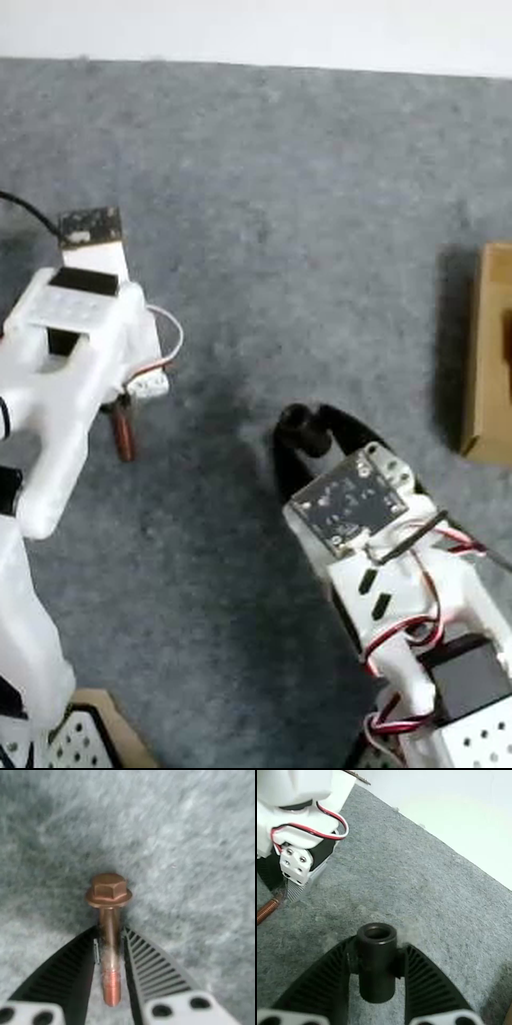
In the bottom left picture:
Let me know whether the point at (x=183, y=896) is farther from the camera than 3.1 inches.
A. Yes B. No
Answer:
A.
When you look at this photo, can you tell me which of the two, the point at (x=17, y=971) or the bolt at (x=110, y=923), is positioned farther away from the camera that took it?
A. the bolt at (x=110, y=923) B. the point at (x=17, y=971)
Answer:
B.
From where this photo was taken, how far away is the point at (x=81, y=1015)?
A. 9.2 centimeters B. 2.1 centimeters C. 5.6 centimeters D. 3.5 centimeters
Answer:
A.
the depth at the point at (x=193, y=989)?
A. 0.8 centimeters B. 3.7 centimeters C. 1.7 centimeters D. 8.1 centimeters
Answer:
D.
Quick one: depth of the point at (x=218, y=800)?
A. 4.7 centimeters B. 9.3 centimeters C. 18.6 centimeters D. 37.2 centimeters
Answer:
B.
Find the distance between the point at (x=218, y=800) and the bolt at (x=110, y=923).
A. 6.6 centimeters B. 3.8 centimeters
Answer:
A.
